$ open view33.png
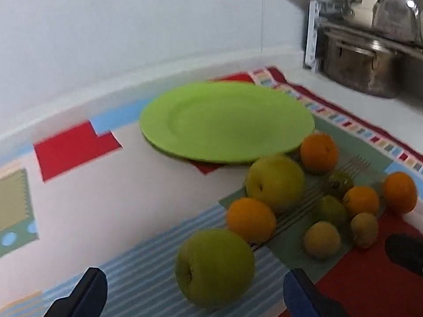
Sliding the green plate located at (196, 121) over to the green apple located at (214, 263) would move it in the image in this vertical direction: down.
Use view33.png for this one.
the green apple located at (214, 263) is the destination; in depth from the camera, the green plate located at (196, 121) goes closer
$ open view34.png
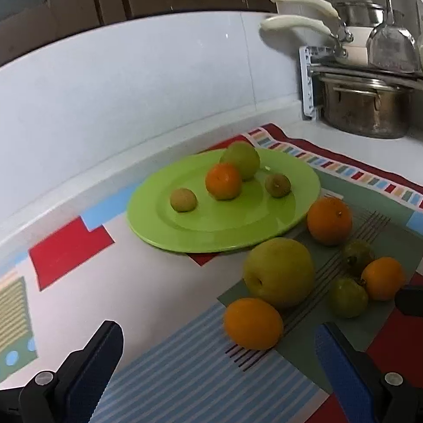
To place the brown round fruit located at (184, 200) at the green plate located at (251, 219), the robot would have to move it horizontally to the right in the image.
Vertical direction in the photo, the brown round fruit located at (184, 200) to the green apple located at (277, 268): down.
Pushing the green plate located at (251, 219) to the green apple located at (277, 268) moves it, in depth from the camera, closer
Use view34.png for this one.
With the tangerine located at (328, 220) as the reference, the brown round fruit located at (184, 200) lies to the left in the picture.
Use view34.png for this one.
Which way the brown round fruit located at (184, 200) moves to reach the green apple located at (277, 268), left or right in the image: right.
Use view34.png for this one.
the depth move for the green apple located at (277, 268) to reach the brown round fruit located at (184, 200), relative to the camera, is farther
